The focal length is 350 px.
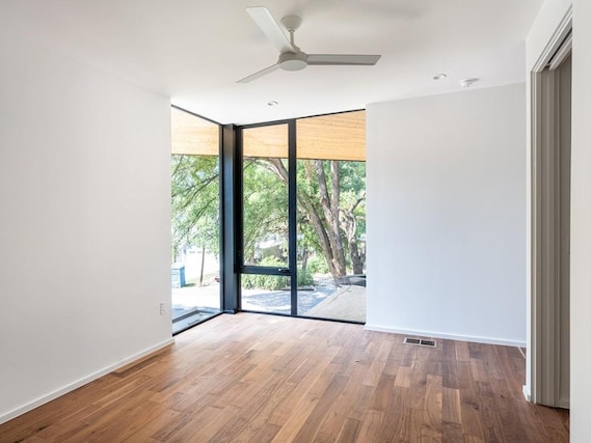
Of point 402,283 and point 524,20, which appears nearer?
point 524,20

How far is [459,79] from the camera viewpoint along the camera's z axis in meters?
3.23

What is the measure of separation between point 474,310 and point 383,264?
1022 millimetres

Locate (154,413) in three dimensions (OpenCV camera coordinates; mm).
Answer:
(-951, 1296, 2367)

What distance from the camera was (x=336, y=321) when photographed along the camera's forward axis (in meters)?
4.36

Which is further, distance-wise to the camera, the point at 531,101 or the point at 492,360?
the point at 492,360

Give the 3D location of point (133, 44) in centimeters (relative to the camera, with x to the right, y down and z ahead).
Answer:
(-115, -127, 251)

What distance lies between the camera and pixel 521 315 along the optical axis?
339 centimetres

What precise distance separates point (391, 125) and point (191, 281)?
9.93 ft

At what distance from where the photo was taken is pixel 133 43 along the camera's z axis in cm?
249

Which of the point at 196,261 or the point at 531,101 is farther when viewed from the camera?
the point at 196,261

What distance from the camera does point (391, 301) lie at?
3.91 m

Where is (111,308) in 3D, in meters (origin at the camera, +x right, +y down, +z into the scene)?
(-1.61, 0.77, 3.09)

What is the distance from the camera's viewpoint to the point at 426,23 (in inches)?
88.3

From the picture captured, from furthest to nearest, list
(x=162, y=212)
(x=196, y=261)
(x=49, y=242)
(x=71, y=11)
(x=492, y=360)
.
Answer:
1. (x=196, y=261)
2. (x=162, y=212)
3. (x=492, y=360)
4. (x=49, y=242)
5. (x=71, y=11)

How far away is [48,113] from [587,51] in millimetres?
3171

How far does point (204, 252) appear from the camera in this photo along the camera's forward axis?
15.0 ft

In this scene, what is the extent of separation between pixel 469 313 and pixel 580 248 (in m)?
2.45

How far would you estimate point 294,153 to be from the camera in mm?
4603

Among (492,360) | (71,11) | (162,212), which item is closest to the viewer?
(71,11)

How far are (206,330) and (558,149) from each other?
378 centimetres

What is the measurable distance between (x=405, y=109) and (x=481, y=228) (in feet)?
4.92

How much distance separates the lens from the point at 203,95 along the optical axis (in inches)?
143
